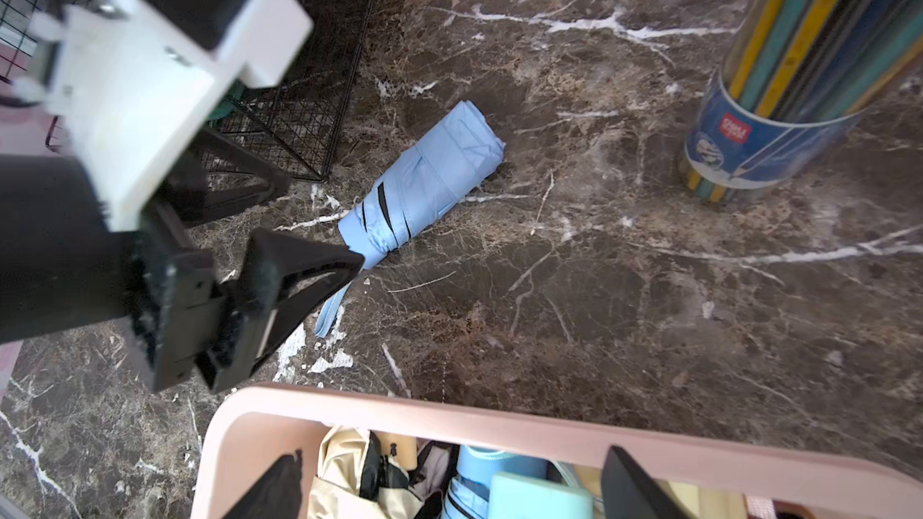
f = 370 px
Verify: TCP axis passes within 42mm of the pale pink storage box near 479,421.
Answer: yes
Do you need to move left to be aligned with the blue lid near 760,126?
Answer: no
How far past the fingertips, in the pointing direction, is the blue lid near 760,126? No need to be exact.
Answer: 0.13m
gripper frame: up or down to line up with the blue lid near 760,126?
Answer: up
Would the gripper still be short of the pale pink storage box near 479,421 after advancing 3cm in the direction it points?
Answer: yes
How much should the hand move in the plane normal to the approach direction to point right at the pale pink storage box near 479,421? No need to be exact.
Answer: 0.01m to the right and 0.03m down
